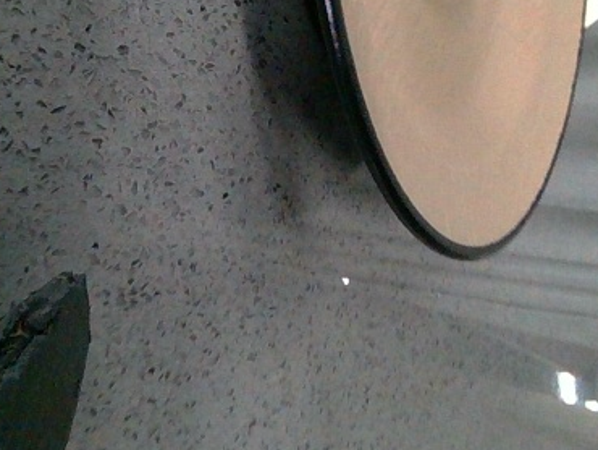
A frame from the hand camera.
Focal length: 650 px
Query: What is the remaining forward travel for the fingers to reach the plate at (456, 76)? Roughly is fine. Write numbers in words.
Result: Fifteen centimetres.
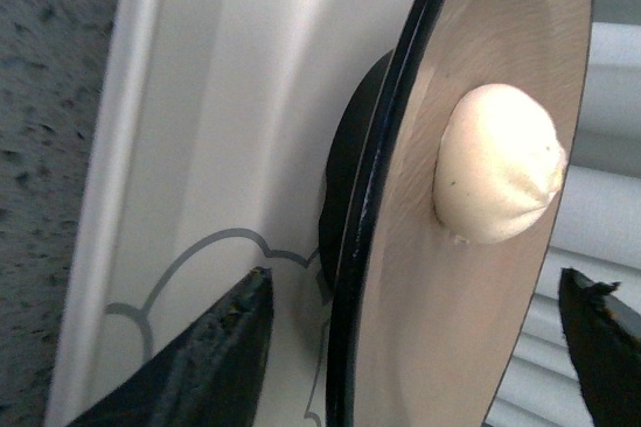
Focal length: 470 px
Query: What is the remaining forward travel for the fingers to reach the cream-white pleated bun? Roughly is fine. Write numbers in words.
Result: Six centimetres.
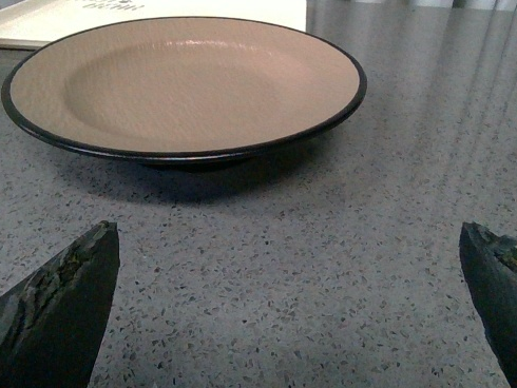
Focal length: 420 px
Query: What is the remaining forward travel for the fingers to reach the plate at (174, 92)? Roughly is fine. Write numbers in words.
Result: Twenty centimetres.
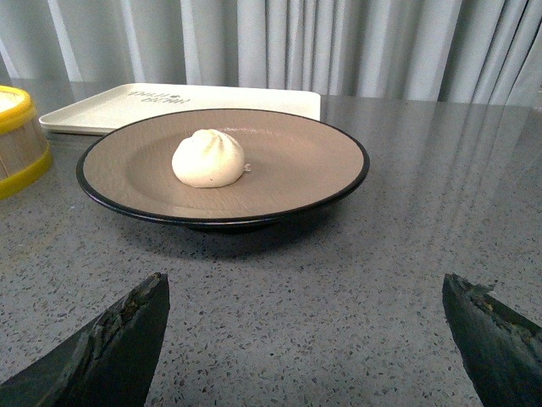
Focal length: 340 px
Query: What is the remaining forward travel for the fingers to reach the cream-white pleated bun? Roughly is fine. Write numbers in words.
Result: Sixteen centimetres.
